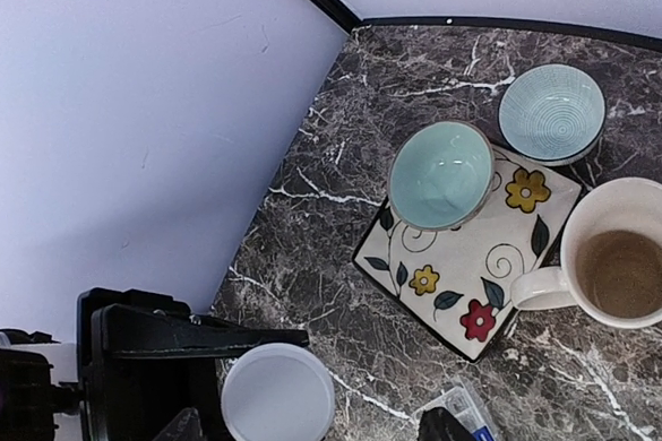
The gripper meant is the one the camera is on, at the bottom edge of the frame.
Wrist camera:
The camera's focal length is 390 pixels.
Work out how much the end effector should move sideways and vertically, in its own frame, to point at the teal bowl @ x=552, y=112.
To line the gripper up with the teal bowl @ x=552, y=112 in its own frame, it should move 24.7cm to the right and 5.5cm up.
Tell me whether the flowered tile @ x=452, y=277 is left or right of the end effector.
Measured against the claw, the flowered tile @ x=452, y=277 lies right.
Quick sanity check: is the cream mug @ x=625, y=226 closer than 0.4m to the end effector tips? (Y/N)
Y
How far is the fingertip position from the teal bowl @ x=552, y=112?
The separation between the fingertips and the teal bowl @ x=552, y=112 measures 38.8cm.
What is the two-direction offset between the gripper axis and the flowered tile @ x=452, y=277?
The alignment correction needed for the flowered tile @ x=452, y=277 in the end effector's frame is 14.7cm to the right and 12.4cm down.
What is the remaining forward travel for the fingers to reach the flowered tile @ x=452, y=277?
Ignoring sideways offset, the flowered tile @ x=452, y=277 is ahead of the fingertips along the approach axis by 27.1cm.
